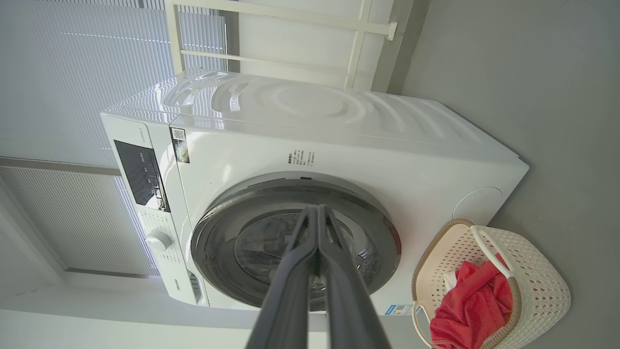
basket position in the image: (x=537, y=286)
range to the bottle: can't see any bottle
viewer distance to the spot at (x=48, y=200): 1.490 meters
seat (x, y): seat not found
shallower of the spot at (x=117, y=46) and the spot at (x=79, y=157): the spot at (x=117, y=46)
clothes position in the image: (x=470, y=301)
the spot at (x=410, y=166) or the closed door near (x=256, y=251) nearer camera: the spot at (x=410, y=166)
